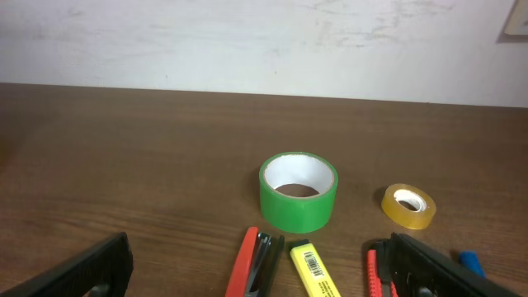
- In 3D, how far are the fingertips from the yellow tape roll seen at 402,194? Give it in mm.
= 287
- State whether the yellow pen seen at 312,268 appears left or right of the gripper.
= right
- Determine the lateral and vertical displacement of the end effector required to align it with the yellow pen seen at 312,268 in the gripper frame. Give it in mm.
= 46 to the right and 132 down
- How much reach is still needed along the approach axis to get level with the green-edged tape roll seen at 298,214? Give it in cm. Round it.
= 15
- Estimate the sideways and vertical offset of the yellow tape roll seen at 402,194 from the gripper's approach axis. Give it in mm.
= 170 to the right and 115 down
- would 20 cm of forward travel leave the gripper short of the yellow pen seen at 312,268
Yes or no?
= No
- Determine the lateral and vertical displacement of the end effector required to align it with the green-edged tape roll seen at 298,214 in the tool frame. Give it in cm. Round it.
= 4 to the right and 11 down
